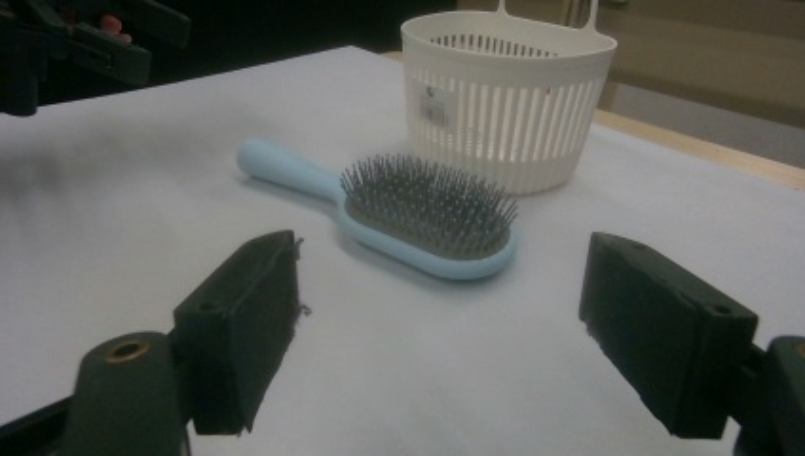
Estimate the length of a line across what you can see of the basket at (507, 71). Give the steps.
Real size ~ 13.6 cm
Edges: (407, 96), (599, 96)
Size in pixels = 599 - 407 = 192 px
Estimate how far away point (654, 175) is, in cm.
34.0
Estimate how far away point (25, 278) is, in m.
0.242
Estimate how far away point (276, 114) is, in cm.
45.1
